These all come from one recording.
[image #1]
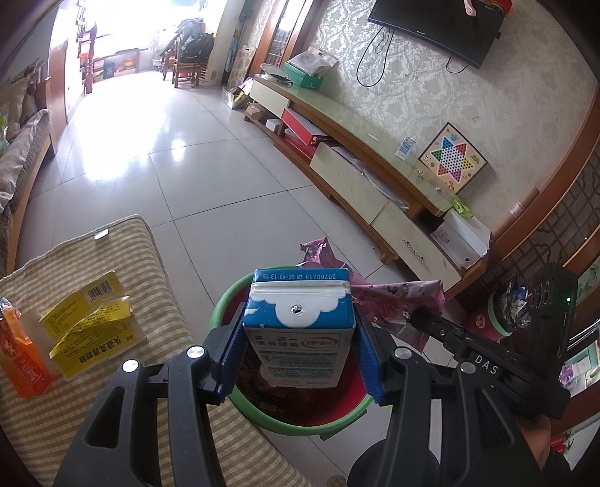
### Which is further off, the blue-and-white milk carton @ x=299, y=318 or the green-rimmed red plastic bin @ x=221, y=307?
the green-rimmed red plastic bin

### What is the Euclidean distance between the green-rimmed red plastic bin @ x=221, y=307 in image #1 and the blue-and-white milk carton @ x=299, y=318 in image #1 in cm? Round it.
19 centimeters

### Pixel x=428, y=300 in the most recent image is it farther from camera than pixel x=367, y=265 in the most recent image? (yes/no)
no

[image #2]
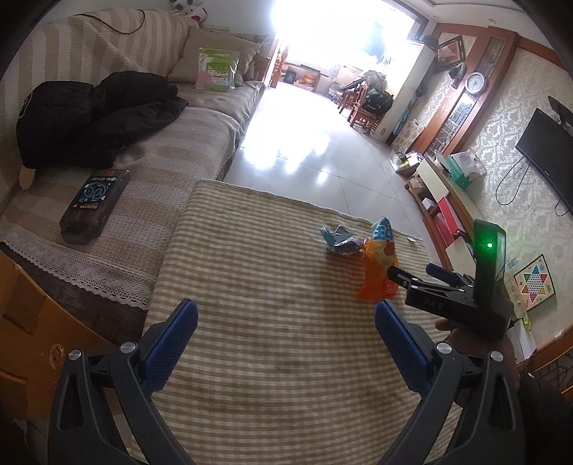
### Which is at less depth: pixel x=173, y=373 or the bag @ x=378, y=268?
pixel x=173, y=373

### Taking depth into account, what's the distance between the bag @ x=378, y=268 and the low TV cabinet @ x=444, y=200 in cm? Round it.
151 centimeters

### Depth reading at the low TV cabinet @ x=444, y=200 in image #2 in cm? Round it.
133 centimeters

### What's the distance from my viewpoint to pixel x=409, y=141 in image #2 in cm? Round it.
229 centimeters

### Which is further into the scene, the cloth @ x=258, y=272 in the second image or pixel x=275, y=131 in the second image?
pixel x=275, y=131 in the second image

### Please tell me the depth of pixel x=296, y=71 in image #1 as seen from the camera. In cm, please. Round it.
128 centimeters

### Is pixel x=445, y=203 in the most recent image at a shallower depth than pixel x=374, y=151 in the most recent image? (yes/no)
yes

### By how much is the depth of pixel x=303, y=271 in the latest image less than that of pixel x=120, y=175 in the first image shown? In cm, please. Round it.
55 centimeters

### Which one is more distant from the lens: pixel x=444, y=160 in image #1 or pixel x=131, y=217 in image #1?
pixel x=444, y=160 in image #1

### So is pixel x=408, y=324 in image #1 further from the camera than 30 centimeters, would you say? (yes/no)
no

